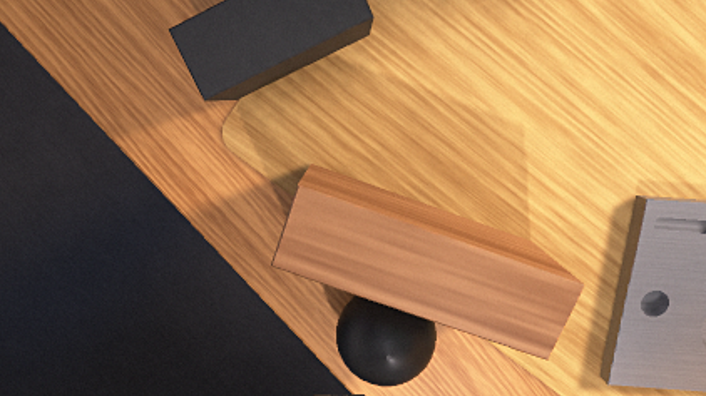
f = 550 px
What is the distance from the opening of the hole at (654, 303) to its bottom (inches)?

0.3 in

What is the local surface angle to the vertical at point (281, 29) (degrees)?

90°

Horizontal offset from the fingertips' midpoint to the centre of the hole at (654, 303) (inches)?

7.2 in

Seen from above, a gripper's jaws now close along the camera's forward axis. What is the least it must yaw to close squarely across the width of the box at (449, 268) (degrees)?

20°

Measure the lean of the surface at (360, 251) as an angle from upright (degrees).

90°

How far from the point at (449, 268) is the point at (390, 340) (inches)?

2.3 in

